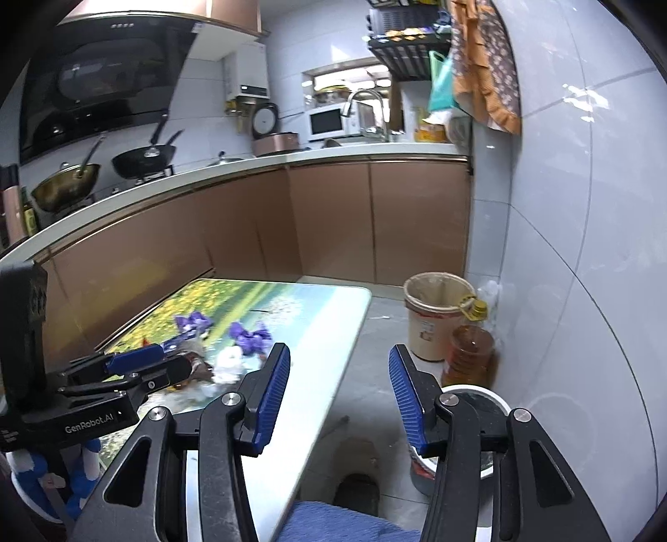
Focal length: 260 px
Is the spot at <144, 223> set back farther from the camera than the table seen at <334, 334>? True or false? true
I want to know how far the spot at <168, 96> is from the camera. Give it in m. 0.845 m
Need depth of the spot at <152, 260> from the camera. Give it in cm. 67.0 cm
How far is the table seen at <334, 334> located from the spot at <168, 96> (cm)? 144.4 cm
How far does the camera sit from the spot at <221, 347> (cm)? 45.8 cm
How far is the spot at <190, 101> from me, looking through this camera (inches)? 42.7 in
